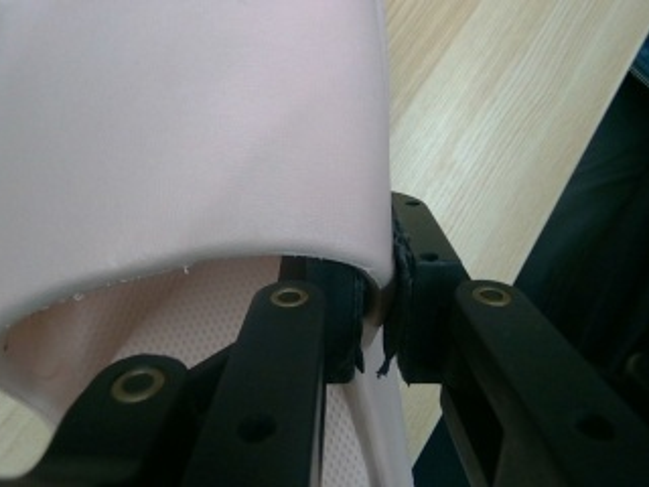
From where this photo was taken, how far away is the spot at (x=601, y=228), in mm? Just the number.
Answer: 262
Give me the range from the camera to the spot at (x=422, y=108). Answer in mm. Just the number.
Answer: 188
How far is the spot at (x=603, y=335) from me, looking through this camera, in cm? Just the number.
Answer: 23.1
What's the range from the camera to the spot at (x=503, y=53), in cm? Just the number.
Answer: 20.0
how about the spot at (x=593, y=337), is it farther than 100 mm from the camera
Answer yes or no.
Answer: Yes.
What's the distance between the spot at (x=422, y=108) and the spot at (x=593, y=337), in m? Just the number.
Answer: 0.156
